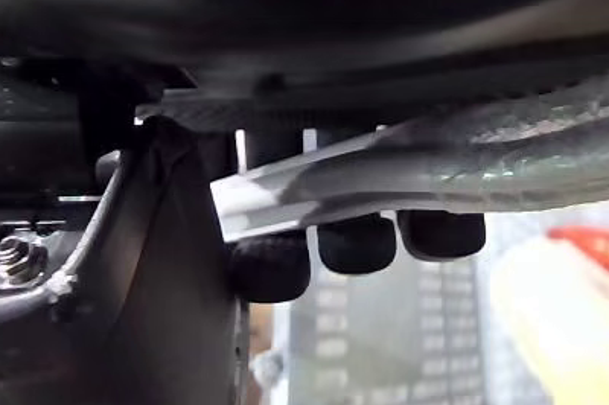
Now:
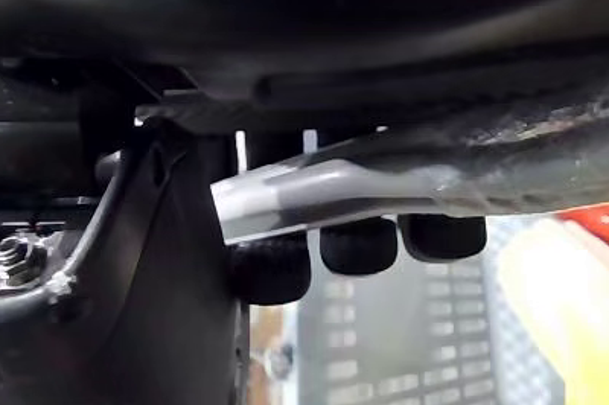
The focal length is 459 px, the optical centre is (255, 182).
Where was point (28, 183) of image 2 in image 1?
on the gripper
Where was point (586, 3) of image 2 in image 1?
on the gripper
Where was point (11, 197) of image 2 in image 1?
on the gripper
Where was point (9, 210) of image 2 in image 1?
on the gripper
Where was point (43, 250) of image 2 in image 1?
on the gripper
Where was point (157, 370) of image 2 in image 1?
on the gripper
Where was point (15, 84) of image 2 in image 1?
on the gripper
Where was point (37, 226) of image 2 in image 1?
on the gripper
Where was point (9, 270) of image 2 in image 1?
on the gripper
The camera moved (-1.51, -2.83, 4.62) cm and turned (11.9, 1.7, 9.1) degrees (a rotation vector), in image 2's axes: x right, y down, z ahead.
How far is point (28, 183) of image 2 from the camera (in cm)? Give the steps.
In image 1: it moves with the camera, so can't triangulate
Depth ≈ 6.1 cm
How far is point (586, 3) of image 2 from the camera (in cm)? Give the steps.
In image 1: it moves with the camera, so can't triangulate
Depth ≈ 4.7 cm
